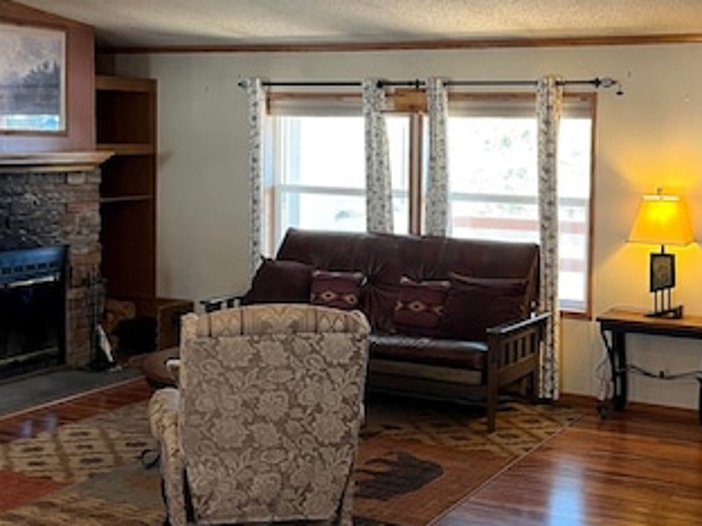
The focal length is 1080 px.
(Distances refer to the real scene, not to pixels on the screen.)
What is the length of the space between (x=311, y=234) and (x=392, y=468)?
2233 millimetres

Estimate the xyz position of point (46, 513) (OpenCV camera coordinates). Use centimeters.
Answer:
(-130, 107, 483)

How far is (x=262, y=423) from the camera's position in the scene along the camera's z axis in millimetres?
3856

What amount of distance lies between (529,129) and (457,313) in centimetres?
128

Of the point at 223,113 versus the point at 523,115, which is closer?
the point at 523,115

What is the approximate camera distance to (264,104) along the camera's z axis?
7658 millimetres

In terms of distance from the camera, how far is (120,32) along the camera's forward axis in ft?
25.4

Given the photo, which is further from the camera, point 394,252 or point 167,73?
point 167,73

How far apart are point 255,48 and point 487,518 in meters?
4.09

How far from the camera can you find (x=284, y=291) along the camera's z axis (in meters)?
7.02

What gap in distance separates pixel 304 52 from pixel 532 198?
1.94 m

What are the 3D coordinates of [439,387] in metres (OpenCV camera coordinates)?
(0.51, 0.71, 6.22)

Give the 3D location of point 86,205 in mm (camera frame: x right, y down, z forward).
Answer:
(-1835, -409, 7642)

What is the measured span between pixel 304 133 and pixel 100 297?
1.86 metres

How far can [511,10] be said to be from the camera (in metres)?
5.82

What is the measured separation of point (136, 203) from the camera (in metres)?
8.40

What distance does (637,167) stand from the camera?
636cm

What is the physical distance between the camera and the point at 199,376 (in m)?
3.77

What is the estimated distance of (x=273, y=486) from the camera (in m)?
3.95

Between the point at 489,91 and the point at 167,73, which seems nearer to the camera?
the point at 489,91

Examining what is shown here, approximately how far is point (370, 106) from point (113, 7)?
5.76 feet
